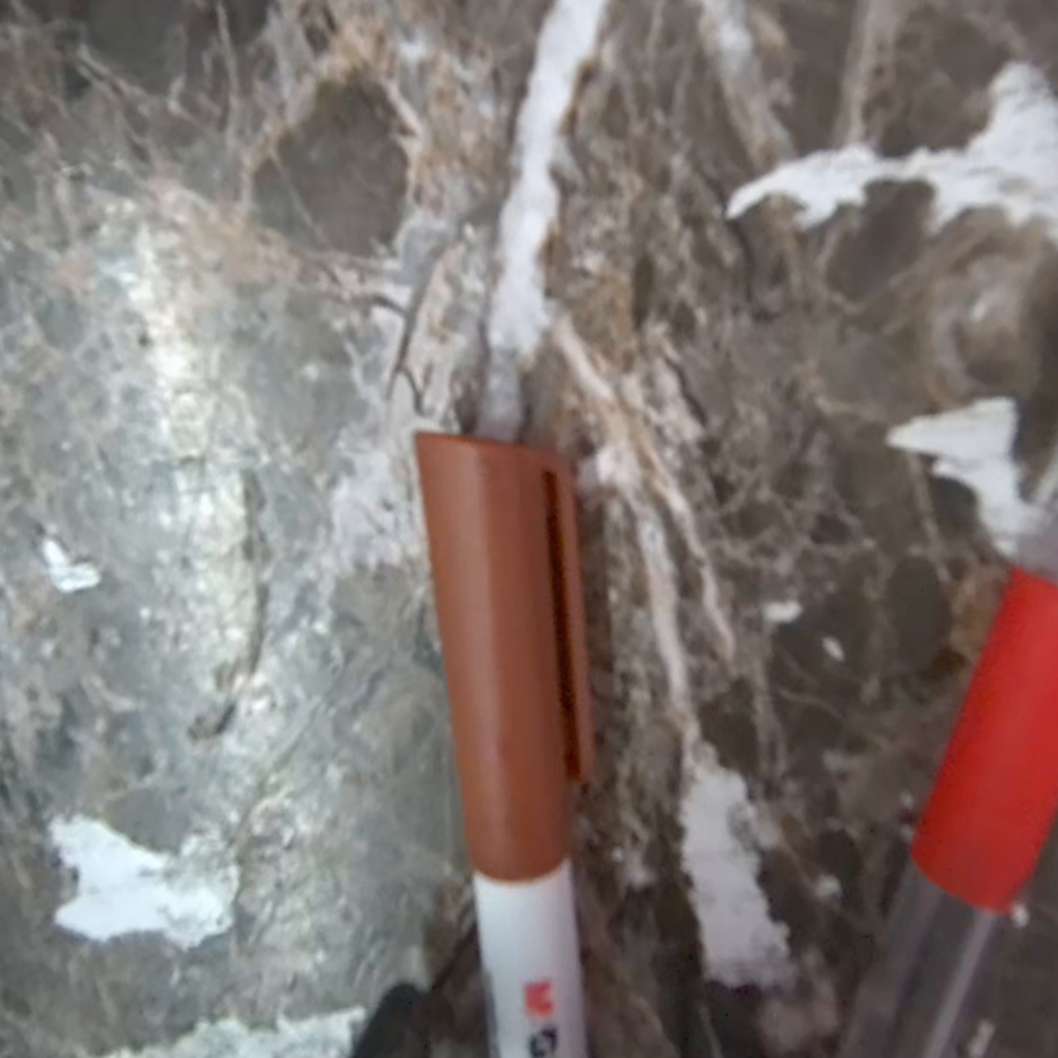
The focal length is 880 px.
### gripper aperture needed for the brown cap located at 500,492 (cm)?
1.5 centimetres

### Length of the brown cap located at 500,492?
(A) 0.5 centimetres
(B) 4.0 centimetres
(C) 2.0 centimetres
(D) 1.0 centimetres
B

